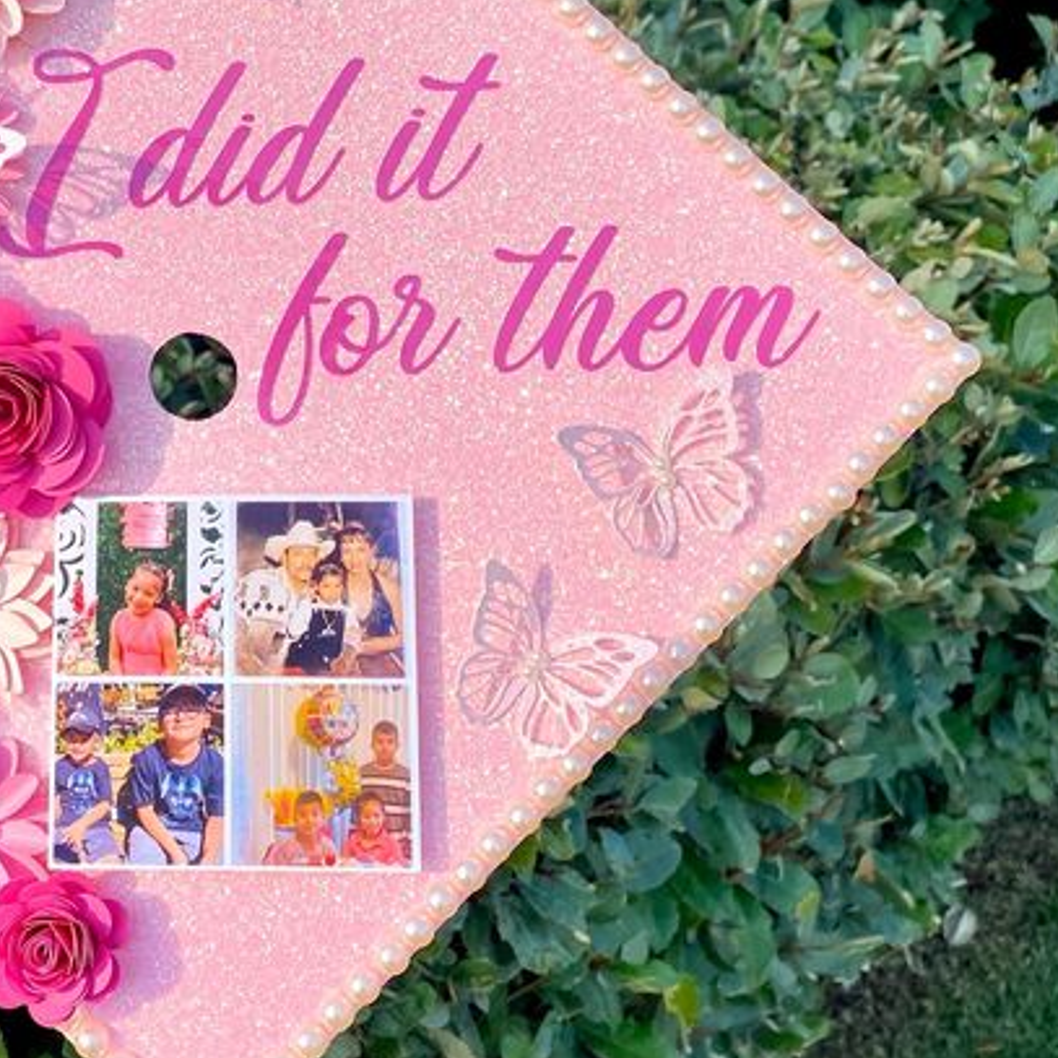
Operator: The photo collage: how wide?
[1] 4.6 centimetres
[2] 1.5 centimetres
[3] 2.6 centimetres
[4] 8.1 centimetres
Robot: [4]
Operator: Please report the distance between the lens and the photo collage.
[1] 572.1 centimetres
[2] 57.3 centimetres
[3] 123.3 centimetres
[4] 265.6 centimetres
Robot: [2]
